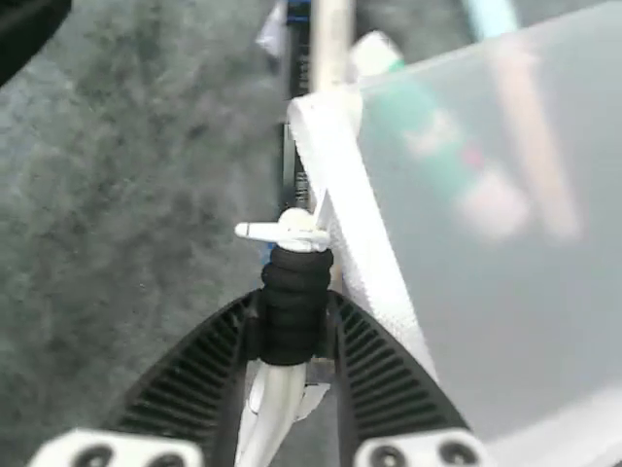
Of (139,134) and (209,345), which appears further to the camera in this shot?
(139,134)

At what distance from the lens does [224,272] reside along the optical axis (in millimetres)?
174

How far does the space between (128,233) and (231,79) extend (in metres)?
0.07

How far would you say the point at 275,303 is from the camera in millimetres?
128

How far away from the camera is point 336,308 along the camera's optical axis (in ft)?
0.42

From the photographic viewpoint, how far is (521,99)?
15.9cm

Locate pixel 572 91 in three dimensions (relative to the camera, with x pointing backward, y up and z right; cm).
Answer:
(-15.9, 5.1, 9.2)

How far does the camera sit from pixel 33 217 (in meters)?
0.17

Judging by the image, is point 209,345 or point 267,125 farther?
point 267,125

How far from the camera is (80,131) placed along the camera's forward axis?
16.8cm

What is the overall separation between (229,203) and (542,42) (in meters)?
0.13

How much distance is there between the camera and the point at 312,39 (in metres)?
0.16

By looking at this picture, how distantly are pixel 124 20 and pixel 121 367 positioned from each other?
0.438ft

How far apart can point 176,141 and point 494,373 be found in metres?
0.15

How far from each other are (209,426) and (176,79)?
0.430ft

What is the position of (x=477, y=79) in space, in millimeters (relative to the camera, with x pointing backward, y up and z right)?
(-159, 56, 57)

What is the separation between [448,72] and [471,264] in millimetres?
71

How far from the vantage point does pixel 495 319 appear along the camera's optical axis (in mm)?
168

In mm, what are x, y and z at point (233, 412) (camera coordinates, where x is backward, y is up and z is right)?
(-94, -38, -19)

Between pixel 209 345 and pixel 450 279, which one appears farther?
pixel 450 279

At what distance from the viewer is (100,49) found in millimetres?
166
